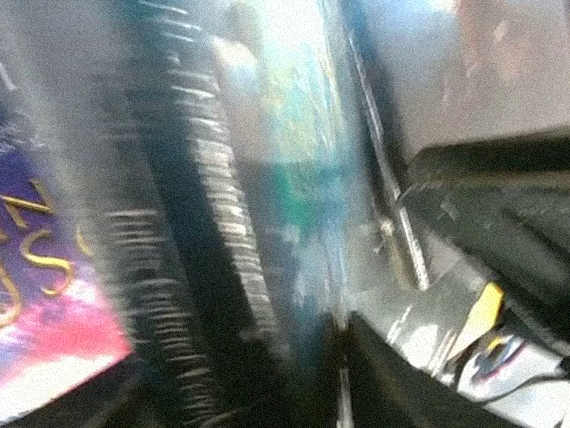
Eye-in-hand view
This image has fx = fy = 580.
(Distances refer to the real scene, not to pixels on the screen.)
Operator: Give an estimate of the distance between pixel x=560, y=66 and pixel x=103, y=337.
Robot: Roughly 260 mm
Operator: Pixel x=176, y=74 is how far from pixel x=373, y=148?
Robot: Roughly 146 mm
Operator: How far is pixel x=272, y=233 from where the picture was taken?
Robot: Roughly 111 mm
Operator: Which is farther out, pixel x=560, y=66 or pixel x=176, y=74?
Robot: Pixel x=560, y=66
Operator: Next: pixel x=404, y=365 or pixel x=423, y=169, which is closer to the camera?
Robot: Pixel x=404, y=365
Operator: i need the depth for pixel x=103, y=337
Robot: Roughly 229 mm
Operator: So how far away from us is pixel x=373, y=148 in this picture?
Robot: Roughly 227 mm
